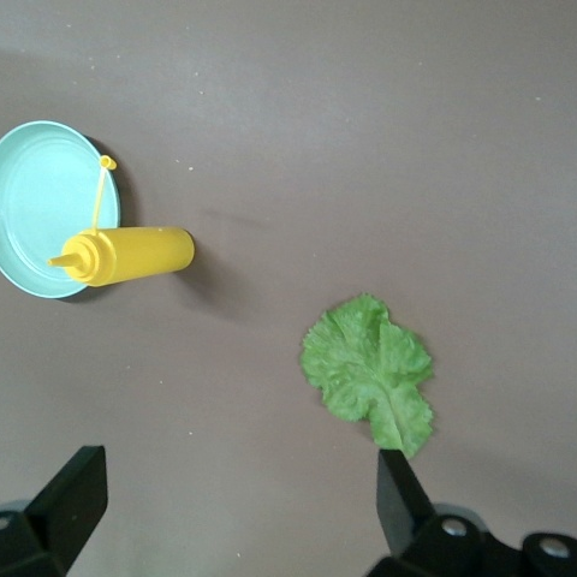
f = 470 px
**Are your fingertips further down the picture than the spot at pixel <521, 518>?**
Nope

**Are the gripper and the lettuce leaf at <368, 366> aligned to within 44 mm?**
Nope

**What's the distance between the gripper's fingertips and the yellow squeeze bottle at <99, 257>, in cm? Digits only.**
25.1

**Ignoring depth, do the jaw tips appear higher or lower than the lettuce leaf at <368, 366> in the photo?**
Lower

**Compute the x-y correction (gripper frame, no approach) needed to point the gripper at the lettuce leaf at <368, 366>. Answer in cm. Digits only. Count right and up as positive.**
[10.1, -4.5]

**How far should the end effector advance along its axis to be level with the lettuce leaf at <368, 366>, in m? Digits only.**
0.277

